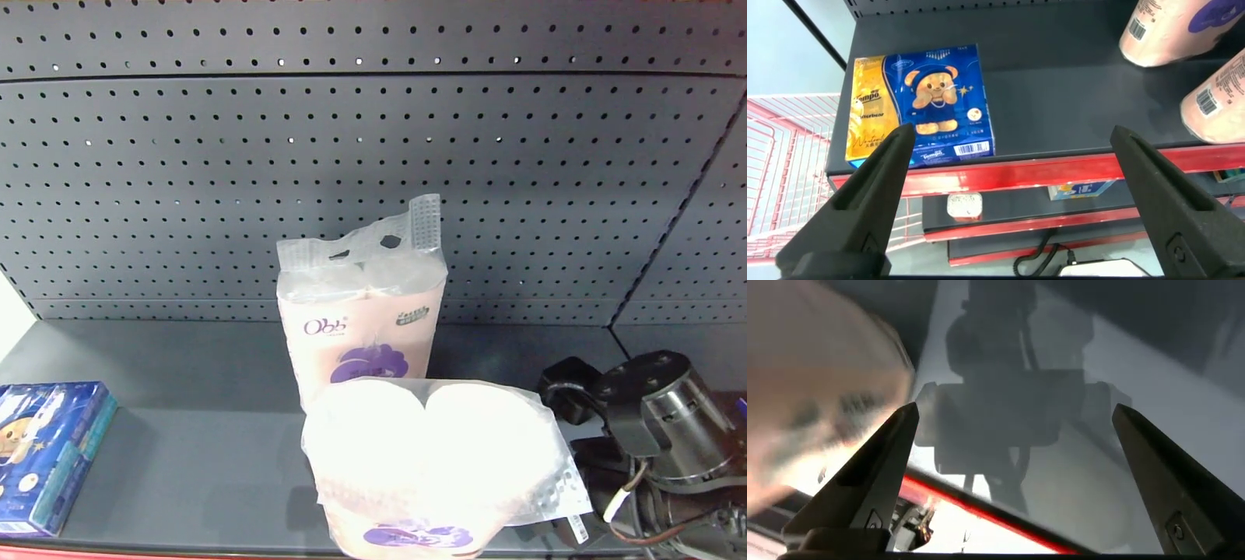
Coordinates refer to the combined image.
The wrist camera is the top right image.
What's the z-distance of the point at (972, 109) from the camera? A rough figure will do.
The camera is 11 inches from the point at (972, 109).
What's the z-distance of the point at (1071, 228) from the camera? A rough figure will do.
The camera is 42 inches from the point at (1071, 228).
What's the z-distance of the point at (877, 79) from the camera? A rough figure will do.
The camera is 12 inches from the point at (877, 79).
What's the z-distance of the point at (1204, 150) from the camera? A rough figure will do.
The camera is 12 inches from the point at (1204, 150).
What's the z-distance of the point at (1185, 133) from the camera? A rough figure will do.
The camera is 13 inches from the point at (1185, 133).
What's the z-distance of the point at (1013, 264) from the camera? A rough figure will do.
The camera is 43 inches from the point at (1013, 264).
